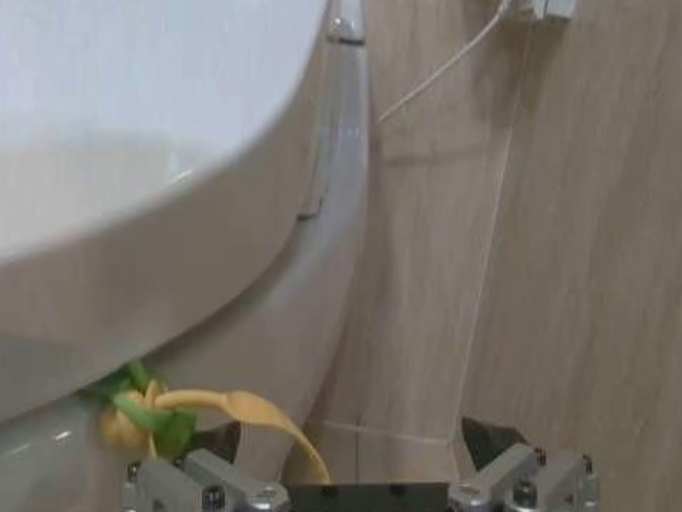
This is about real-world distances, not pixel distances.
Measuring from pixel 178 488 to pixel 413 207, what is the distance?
2.232ft

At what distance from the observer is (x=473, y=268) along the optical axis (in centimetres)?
78.0

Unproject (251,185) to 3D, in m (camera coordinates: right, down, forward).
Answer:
(-0.045, -0.026, 0.230)

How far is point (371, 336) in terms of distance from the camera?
81.2 cm

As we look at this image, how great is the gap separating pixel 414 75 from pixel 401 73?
20mm

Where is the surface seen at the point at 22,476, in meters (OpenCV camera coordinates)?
(-0.103, 0.053, 0.142)

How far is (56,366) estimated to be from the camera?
146 millimetres

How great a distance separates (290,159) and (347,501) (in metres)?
0.18

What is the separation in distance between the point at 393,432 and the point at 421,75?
1.538 ft

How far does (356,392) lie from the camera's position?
831 mm

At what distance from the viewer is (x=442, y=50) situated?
729 millimetres

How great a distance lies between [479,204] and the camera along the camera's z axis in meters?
0.76

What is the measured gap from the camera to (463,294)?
2.587 feet

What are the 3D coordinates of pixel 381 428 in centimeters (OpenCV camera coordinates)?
(7.5, 23.9, 84.0)

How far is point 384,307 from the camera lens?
80.2 cm

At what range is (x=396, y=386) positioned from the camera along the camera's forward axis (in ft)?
2.70
